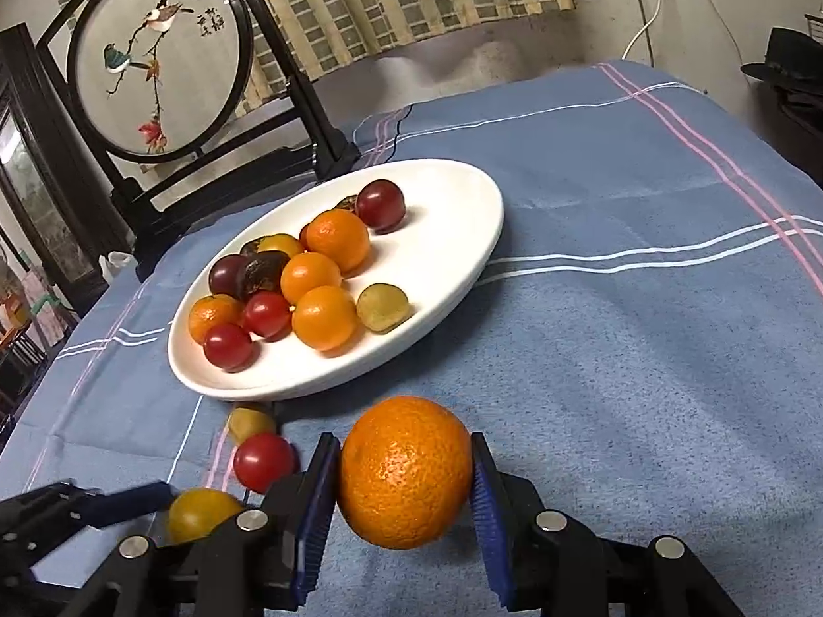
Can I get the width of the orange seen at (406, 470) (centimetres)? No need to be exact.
4 cm
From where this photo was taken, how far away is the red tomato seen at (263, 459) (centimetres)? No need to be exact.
17 cm
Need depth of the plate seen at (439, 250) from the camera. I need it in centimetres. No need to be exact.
26 cm
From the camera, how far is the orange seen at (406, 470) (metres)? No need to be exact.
0.09 m
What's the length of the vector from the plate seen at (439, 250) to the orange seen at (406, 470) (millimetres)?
191 mm
